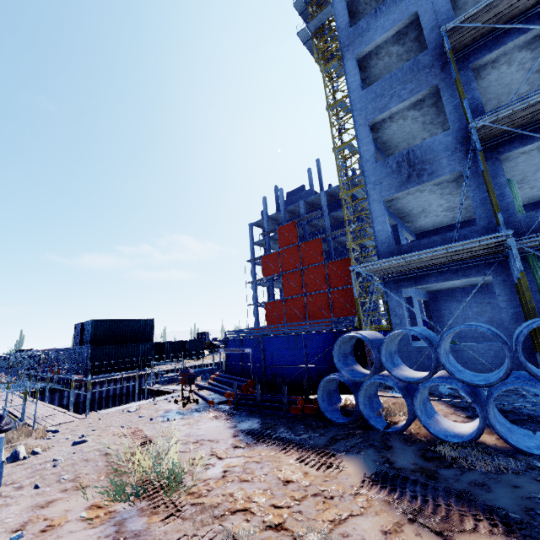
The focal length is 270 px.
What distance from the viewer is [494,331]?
532cm

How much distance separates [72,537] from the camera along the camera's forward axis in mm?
3686

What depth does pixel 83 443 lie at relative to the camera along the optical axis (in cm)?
674

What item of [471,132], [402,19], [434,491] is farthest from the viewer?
[402,19]

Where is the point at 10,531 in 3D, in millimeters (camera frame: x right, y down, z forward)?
(-3671, 3707, 3820)

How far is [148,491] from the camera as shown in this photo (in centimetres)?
470

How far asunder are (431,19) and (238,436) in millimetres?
17360

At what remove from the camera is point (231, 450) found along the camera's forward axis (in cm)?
622

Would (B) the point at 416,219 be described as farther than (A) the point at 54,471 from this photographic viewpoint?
Yes

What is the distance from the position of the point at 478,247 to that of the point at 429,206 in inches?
286

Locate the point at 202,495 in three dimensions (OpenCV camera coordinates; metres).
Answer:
(-1.08, 3.65, 4.36)

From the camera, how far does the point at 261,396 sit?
907 centimetres

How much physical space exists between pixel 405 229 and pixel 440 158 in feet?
20.0

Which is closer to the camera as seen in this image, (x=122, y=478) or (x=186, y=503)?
(x=186, y=503)

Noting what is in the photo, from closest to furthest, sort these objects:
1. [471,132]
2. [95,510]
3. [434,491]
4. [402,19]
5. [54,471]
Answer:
[434,491] < [95,510] < [54,471] < [471,132] < [402,19]

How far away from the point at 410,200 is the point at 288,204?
40165 mm

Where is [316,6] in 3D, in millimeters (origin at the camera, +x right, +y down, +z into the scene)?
(5377, -30273, 31000)

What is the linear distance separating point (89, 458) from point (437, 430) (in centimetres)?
745

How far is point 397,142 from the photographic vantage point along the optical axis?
1503cm

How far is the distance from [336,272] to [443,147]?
88.7 ft

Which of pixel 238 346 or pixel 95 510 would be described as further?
pixel 238 346

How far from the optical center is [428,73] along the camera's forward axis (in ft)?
36.9

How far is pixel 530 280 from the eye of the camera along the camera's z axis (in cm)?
845
